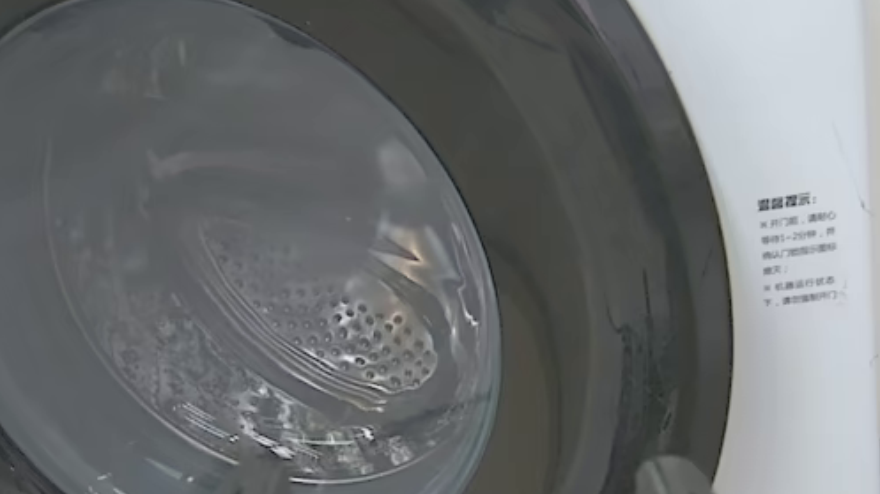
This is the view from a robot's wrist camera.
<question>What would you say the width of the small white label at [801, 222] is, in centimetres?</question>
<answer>roughly 3.1 cm</answer>
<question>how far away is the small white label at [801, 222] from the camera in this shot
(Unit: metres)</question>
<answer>roughly 0.308 m</answer>
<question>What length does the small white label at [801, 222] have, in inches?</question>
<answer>roughly 1.7 in</answer>
